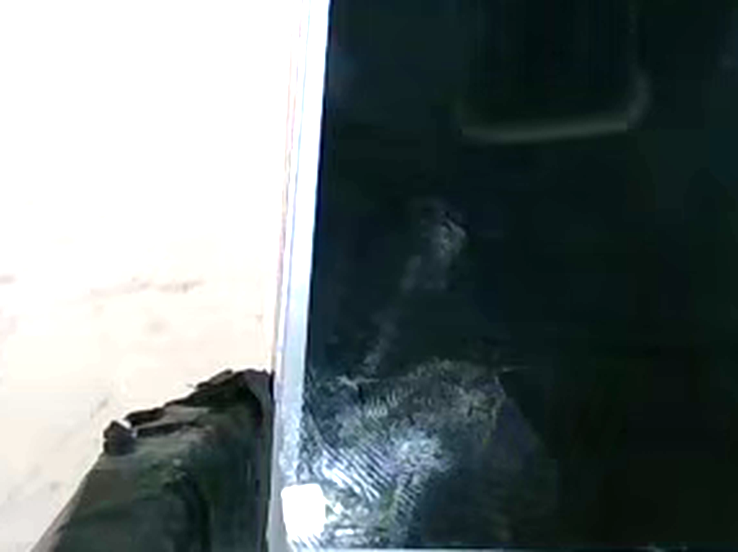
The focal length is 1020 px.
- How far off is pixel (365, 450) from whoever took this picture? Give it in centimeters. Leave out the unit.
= 9.8
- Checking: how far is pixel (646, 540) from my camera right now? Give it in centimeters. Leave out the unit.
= 9.3
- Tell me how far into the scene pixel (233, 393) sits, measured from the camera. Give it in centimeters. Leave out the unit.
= 9.8
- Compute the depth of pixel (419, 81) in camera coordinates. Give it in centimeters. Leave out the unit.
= 11.1
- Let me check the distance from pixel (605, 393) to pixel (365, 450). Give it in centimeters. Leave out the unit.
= 2.4
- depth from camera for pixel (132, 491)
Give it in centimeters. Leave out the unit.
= 7.5
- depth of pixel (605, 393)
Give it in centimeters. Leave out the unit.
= 9.8
